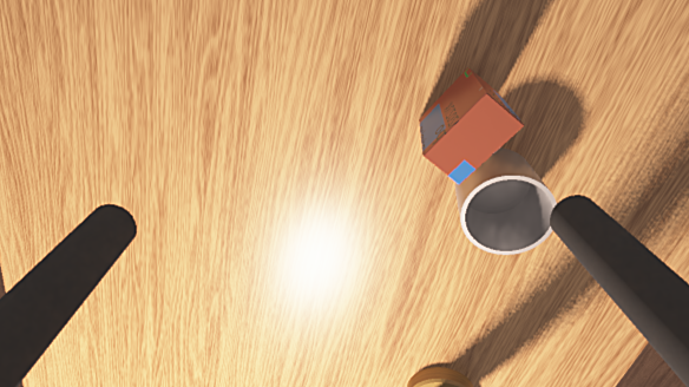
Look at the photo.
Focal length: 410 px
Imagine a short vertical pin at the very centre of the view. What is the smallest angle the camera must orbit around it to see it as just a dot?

30°.

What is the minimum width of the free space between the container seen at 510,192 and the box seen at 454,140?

0.9 in.

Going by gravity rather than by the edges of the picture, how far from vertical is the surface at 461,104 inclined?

0°.

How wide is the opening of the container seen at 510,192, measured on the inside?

2.9 in.

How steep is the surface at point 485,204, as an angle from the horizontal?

0°.

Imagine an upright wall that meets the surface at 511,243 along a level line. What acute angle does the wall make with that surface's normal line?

89°.

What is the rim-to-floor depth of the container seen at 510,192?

2.5 in.

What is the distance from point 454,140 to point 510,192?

5.7 in.

